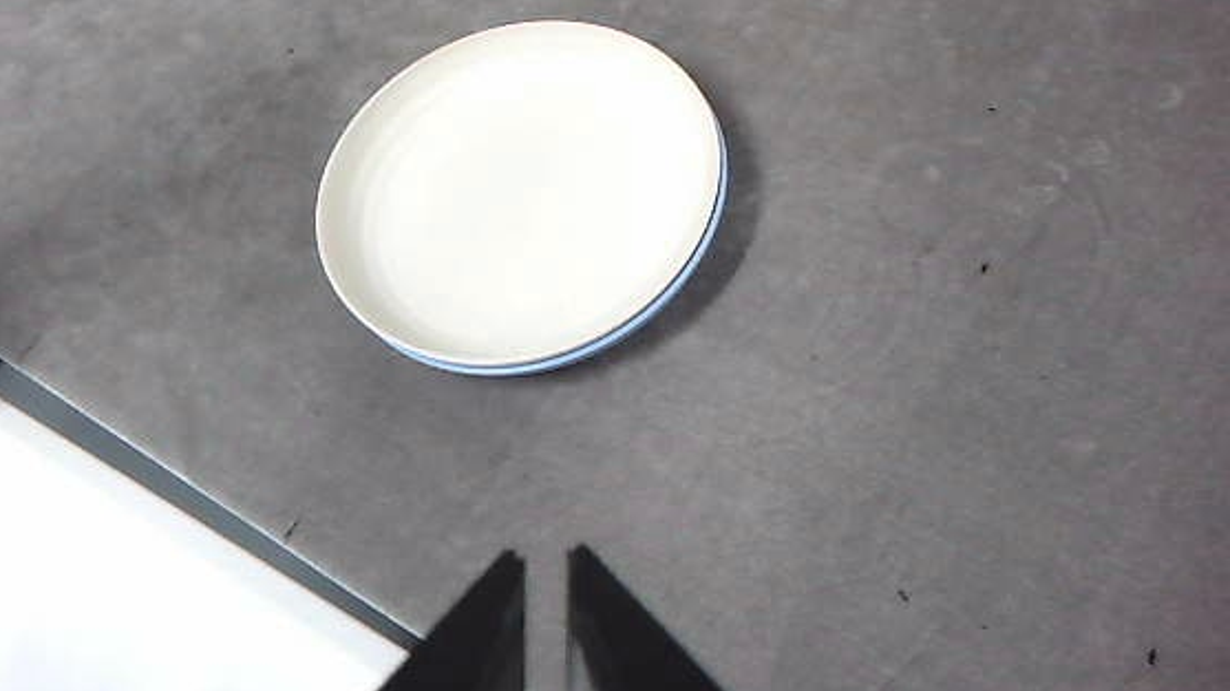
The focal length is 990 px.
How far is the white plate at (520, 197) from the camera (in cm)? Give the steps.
Real size ≈ 19.9 cm
Edges: (351, 311), (691, 84)
Size in pixels = √((691 - 351)² + (311 - 84)²) = 409 px
Depth = focal length × real size / size in pixels = 990 × 19.9 / 409 = 48.2 cm
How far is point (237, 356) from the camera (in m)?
0.523
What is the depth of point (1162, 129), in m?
0.435
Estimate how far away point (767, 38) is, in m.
0.525
